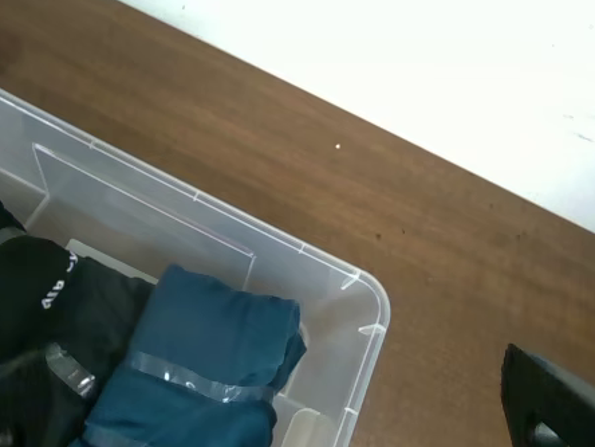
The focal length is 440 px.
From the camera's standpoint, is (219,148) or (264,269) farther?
(219,148)

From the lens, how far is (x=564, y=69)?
397 millimetres

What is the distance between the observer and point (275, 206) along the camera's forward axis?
0.463 meters

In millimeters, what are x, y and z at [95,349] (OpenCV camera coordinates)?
(-155, 97, 322)

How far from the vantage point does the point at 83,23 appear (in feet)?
1.588

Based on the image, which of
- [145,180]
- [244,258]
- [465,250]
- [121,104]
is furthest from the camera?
[465,250]

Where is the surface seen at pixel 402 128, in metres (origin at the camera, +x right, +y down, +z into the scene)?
(0.123, -0.113, 0.526)

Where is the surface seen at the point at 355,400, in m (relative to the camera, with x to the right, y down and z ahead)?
(0.035, 0.109, 0.273)

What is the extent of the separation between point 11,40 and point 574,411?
574 millimetres

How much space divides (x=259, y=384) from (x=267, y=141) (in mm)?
273

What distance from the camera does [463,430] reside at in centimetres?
42.7

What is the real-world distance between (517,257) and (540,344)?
0.096m

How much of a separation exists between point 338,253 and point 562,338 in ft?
0.854

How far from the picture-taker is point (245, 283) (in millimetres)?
379

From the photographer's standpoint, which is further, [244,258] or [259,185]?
[259,185]

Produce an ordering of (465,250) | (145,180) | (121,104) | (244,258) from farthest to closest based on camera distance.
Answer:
1. (465,250)
2. (121,104)
3. (244,258)
4. (145,180)

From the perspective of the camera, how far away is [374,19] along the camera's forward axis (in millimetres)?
417

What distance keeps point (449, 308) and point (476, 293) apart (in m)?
0.038

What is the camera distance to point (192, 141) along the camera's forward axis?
0.465 meters

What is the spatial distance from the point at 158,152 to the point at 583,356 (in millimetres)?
502

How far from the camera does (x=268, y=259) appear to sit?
12.94 inches

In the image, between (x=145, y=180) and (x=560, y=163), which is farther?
(x=560, y=163)

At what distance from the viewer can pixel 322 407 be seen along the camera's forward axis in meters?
0.306
